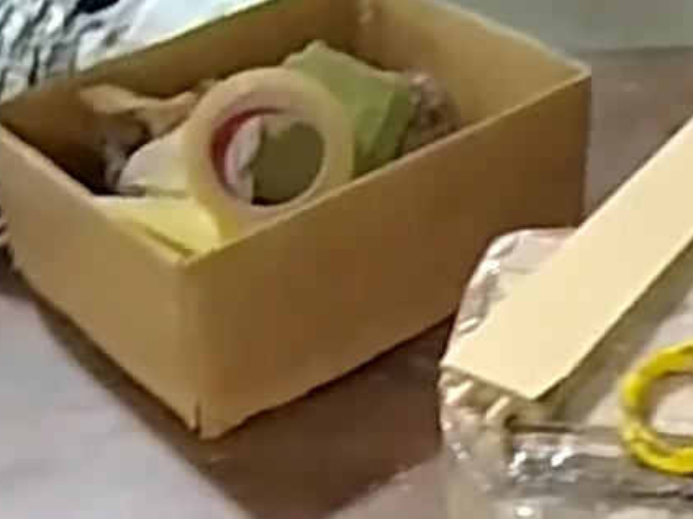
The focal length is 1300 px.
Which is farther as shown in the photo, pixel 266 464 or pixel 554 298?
pixel 266 464

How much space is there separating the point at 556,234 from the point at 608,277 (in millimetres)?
54

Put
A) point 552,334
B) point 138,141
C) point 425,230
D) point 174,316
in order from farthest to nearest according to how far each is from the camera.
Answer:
point 138,141
point 425,230
point 174,316
point 552,334

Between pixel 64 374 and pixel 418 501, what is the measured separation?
23.8cm

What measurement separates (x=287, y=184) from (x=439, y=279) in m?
0.15

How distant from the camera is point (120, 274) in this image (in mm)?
734

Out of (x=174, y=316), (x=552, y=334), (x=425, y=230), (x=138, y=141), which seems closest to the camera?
(x=552, y=334)

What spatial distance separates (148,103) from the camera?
0.85 metres

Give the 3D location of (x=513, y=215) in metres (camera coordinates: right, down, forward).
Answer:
(0.103, -0.027, 0.806)

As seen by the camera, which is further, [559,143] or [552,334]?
[559,143]

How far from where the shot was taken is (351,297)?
75.4 centimetres

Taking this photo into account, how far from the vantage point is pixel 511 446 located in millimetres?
585

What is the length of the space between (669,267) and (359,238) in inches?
6.97

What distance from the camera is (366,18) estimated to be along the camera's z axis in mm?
945

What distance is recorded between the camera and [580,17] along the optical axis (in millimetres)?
2639

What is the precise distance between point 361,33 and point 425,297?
0.830 feet

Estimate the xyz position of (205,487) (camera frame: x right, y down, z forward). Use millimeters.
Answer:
(-78, 126, 717)

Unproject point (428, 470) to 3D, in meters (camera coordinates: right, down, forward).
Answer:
(0.044, 0.114, 0.699)

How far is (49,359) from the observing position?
2.617 feet

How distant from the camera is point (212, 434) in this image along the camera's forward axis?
73.4 centimetres

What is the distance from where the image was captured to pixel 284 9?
3.103 feet

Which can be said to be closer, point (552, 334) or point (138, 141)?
point (552, 334)

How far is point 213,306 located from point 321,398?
10.1 centimetres
